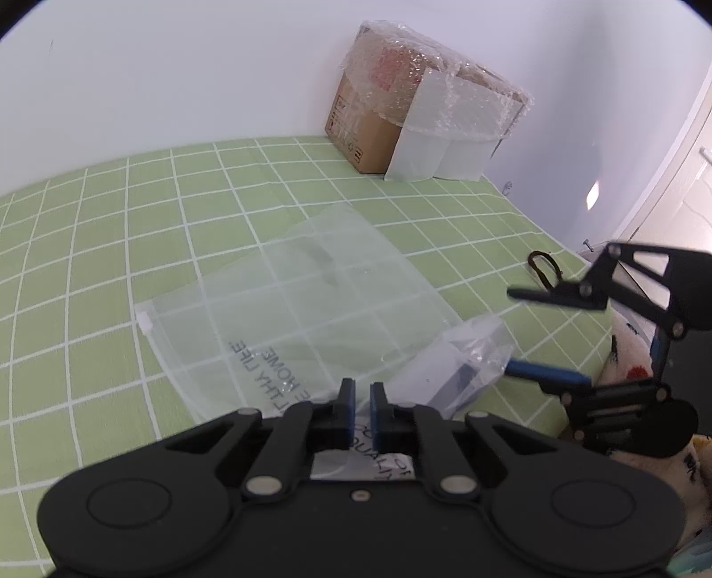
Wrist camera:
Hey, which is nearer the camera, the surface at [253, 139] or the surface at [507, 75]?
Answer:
The surface at [253, 139].
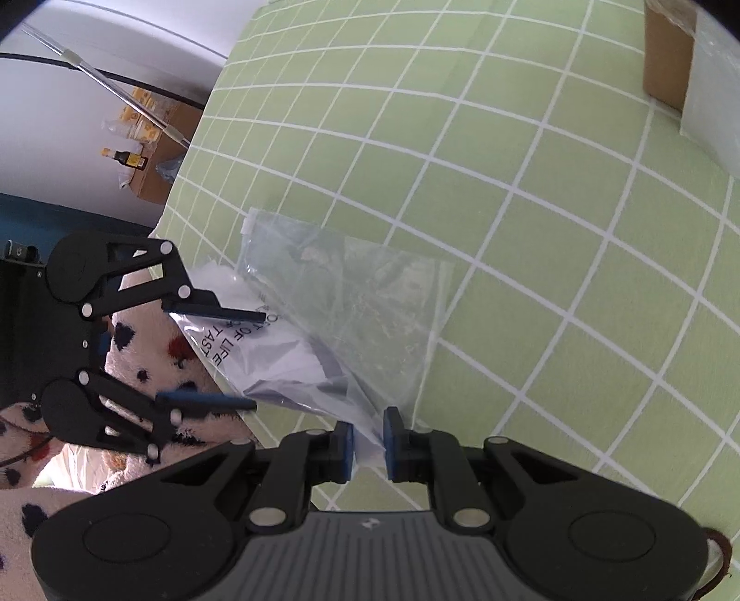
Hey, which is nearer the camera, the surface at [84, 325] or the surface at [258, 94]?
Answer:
The surface at [84, 325].
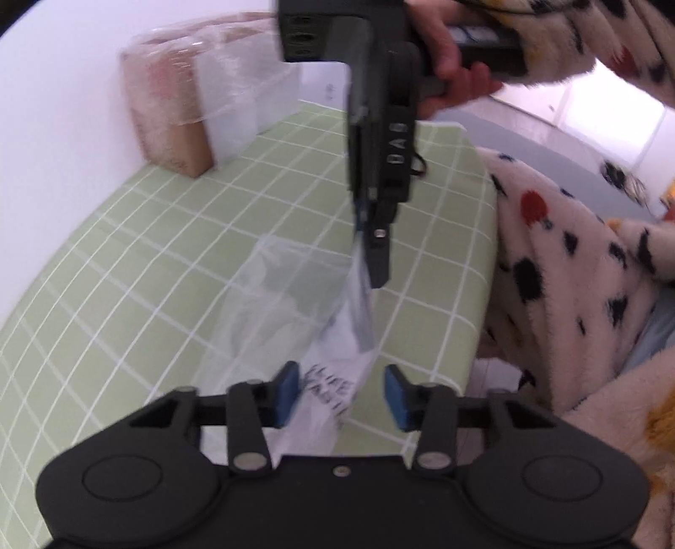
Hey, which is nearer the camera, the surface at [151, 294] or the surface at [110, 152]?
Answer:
The surface at [151, 294].
